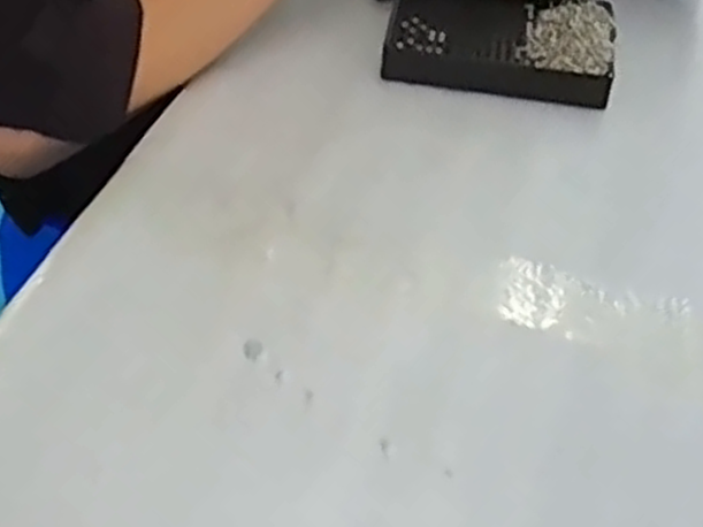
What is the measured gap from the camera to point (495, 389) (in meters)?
0.401

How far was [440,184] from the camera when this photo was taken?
50.1 cm

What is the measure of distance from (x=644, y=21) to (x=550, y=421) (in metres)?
0.355

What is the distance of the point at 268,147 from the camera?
1.671ft

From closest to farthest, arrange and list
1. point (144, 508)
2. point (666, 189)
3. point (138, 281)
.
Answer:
point (144, 508), point (138, 281), point (666, 189)

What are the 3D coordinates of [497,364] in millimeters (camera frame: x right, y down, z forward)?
(66, 46, 411)

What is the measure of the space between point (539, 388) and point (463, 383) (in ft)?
0.111

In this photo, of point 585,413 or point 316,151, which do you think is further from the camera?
point 316,151

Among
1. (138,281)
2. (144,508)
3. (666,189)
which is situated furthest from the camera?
(666,189)

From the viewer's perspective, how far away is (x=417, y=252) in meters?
0.462

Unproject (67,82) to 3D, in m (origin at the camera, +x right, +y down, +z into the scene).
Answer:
(-0.159, -0.101, 0.530)

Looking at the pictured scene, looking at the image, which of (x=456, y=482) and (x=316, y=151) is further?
(x=316, y=151)

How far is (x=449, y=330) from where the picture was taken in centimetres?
42.6

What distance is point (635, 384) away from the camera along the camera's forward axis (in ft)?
1.320

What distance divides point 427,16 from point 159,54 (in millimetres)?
174

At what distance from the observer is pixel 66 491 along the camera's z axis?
1.196ft

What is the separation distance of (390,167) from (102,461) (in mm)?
226

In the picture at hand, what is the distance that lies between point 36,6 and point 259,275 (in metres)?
0.192

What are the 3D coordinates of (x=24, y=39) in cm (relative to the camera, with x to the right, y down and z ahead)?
(-17.3, -11.8, 50.2)

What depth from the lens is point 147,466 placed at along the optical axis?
372 millimetres

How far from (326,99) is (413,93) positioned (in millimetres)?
55

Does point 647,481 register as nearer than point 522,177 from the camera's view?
Yes

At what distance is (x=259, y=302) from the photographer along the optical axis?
17.10 inches
